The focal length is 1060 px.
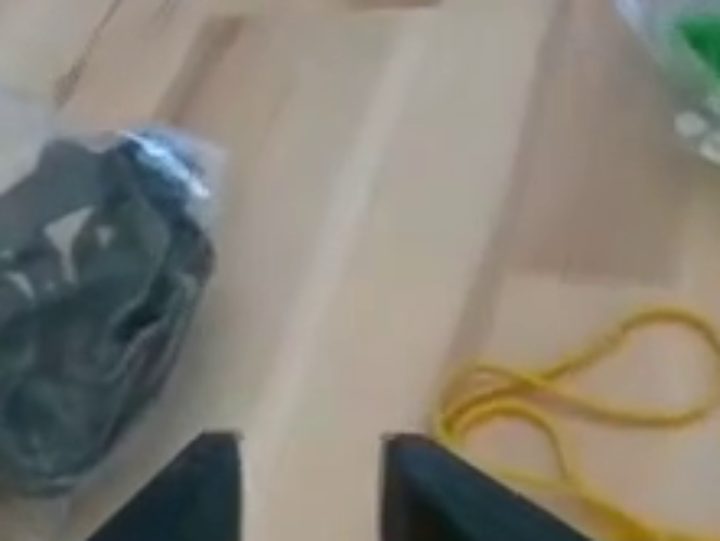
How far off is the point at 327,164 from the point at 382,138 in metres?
0.02

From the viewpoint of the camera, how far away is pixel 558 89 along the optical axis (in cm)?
33.2

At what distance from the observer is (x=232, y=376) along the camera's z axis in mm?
287

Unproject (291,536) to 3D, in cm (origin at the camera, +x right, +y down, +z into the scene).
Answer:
(-1.7, 6.4, 25.4)

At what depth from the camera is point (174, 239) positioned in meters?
0.27

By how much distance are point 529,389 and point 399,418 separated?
0.03 meters

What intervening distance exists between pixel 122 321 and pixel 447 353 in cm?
8.5

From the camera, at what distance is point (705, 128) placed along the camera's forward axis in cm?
31.1

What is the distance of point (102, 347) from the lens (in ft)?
0.83

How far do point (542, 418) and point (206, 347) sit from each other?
0.309 ft

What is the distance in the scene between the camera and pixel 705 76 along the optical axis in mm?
323

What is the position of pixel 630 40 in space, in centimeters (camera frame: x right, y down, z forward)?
(8.1, -7.0, 33.9)

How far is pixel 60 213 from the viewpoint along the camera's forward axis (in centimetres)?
26.9

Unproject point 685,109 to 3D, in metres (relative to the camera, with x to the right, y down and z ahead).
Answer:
(0.091, -0.046, 0.317)

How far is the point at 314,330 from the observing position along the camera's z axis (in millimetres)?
292

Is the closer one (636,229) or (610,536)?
(610,536)

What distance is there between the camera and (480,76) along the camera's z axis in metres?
0.34

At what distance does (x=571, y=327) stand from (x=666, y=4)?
0.12 metres

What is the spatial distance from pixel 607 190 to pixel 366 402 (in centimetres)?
9.1
